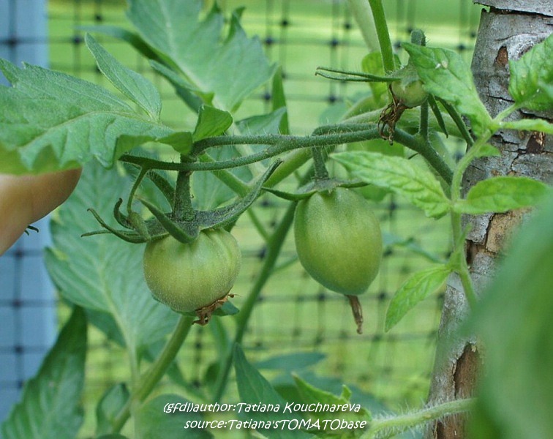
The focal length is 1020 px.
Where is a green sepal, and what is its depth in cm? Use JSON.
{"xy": [315, 188], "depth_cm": 28.9}
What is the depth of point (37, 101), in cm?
24.3
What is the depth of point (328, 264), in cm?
28.5
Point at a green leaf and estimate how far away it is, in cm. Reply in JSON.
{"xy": [104, 263], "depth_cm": 38.9}
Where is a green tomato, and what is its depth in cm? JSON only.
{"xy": [339, 240], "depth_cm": 28.3}
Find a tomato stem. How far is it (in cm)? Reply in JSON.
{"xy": [295, 144], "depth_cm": 26.2}
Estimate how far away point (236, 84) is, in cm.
36.1
